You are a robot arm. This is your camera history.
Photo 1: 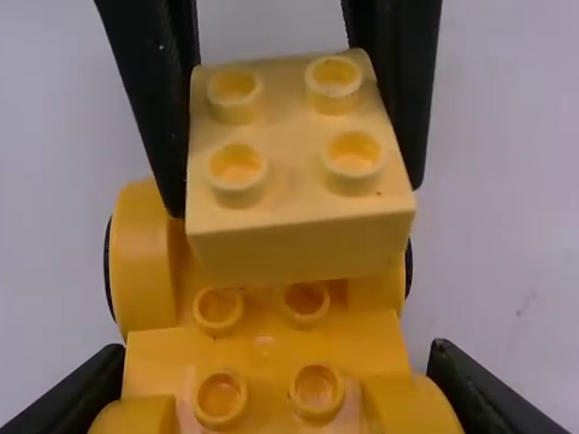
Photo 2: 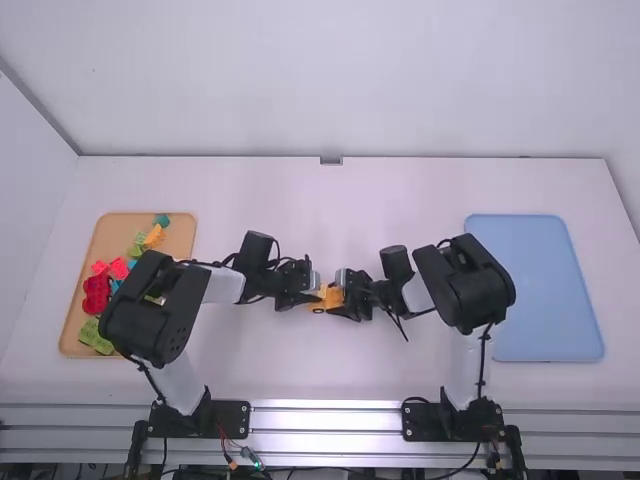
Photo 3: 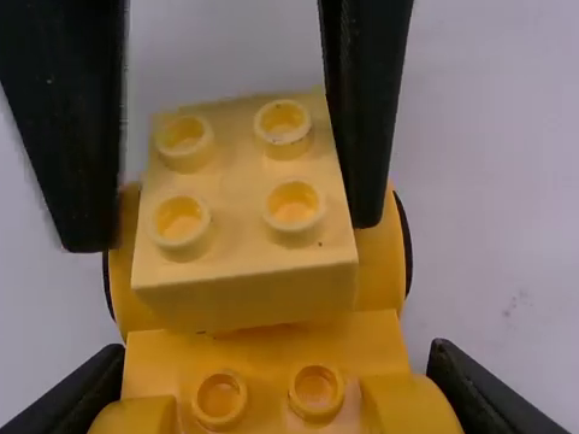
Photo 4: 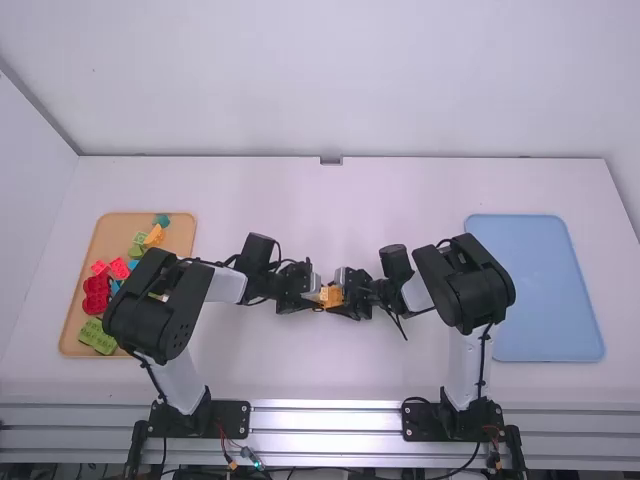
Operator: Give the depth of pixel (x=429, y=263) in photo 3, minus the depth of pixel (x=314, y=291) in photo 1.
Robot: 2.7 centimeters
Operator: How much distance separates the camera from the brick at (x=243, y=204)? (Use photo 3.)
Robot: 7.3 centimeters
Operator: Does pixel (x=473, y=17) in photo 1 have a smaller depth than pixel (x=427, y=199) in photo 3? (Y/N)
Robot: N
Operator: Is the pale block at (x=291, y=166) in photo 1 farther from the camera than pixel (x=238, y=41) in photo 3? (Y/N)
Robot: N
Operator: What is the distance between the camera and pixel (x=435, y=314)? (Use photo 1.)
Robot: 11.1 centimeters
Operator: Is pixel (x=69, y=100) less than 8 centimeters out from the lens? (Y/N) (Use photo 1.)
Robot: N
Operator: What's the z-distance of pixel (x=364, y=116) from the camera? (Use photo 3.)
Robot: 7.1 centimeters
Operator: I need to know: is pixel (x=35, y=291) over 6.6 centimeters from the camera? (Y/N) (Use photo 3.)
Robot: Y
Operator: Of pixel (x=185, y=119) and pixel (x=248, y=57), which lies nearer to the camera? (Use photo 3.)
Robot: pixel (x=185, y=119)
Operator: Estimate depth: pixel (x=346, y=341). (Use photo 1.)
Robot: 8.8 centimeters
